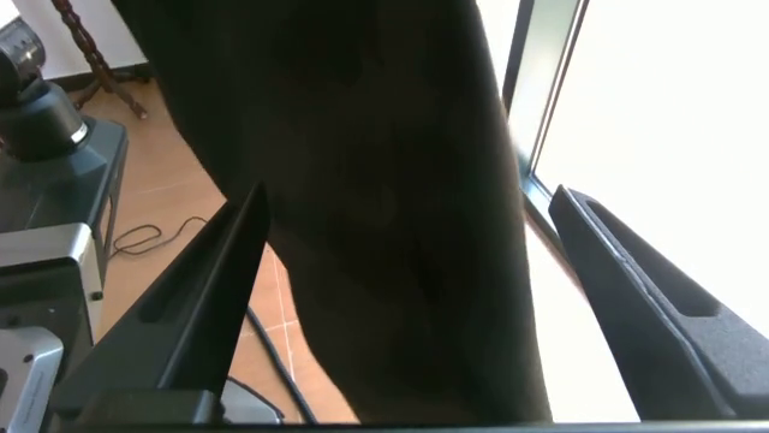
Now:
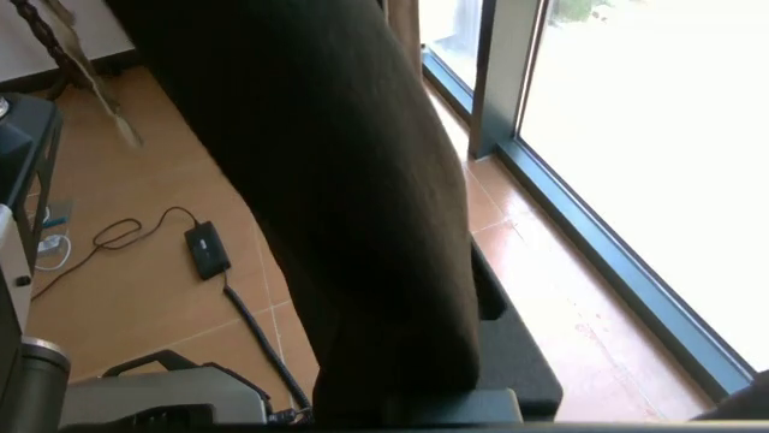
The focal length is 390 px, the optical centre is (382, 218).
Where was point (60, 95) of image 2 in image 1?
[92, 97]
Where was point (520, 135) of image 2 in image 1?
[535, 172]
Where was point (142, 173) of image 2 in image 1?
[164, 181]
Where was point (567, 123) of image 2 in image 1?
[583, 166]
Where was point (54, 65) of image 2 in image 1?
[88, 69]
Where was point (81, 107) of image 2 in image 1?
[109, 111]
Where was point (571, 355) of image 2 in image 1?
[577, 395]
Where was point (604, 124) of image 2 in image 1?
[620, 171]
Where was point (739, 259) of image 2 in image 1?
[747, 313]
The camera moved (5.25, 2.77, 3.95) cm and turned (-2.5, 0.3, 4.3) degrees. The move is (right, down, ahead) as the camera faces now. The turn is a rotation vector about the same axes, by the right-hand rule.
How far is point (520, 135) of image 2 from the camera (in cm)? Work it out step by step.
Match in image 1: (535, 172)
Lens distortion: small
Corrected for the turn = (535, 172) rotated by (2.5, -0.3, -4.3) degrees = (529, 143)
Shift in x = 529 - 520 = 9 px, too small to triangulate
Depth by eye ≈ 152.0 cm
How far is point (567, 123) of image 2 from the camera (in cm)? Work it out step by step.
Match in image 1: (583, 166)
Lens distortion: small
Corrected for the turn = (583, 166) rotated by (2.5, -0.3, -4.3) degrees = (577, 134)
Shift in y = 134 - 123 = 11 px
Pixels from centre = 134 - 218 = -84 px
Depth = (focal length * move down - pixels from centre * move ahead) / shift = (390 * 2.77 - (-84) * 3.95) / 11 = (1080.3 - (-331.8)) / 11 = 1412.1 / 11 = 128.4 cm
